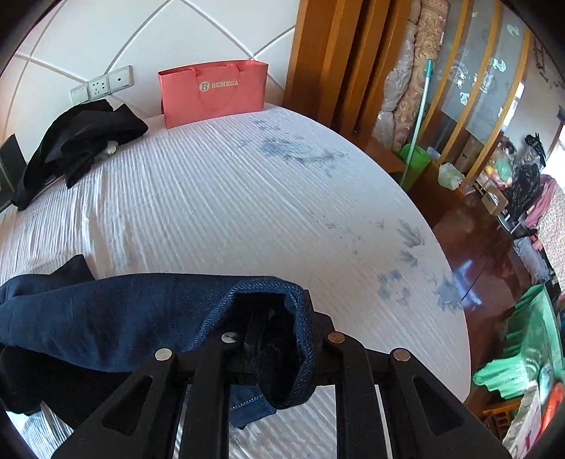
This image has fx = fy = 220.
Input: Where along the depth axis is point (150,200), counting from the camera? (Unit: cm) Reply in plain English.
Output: Point (150,200) sits about 29.4 cm away.
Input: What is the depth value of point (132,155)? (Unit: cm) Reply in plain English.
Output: Looks like 36.2 cm.
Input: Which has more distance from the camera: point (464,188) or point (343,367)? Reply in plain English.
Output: Point (464,188).
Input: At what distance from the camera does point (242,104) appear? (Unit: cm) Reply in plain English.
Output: Approximately 46.1 cm.
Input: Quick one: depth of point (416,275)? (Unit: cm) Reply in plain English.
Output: 26.7 cm.
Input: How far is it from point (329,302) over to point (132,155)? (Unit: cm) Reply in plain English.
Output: roughly 46.4 cm
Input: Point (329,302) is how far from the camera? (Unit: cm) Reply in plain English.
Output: Approximately 23.4 cm.
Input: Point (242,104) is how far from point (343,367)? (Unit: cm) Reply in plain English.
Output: Somewhere around 56.3 cm.
